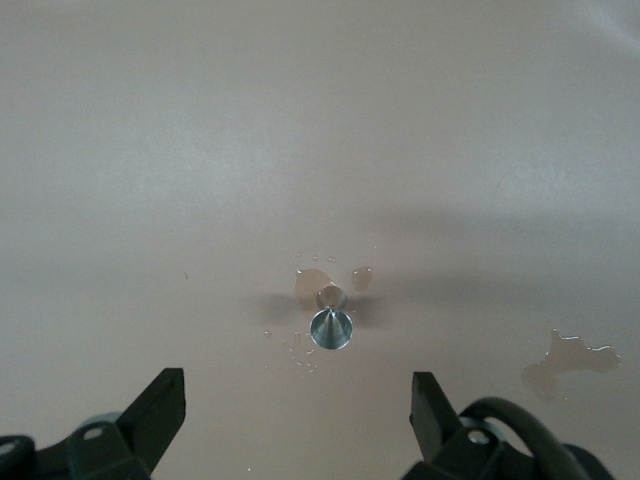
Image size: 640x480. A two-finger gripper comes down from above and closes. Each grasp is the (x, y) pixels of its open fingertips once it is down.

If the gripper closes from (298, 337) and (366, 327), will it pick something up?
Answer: Yes

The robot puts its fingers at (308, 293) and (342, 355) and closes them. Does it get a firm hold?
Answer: Yes

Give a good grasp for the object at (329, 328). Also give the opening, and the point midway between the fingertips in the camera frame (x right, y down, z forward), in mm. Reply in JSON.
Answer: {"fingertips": [[302, 324], [359, 322]], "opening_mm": 68, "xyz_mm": [10, 95, 464]}

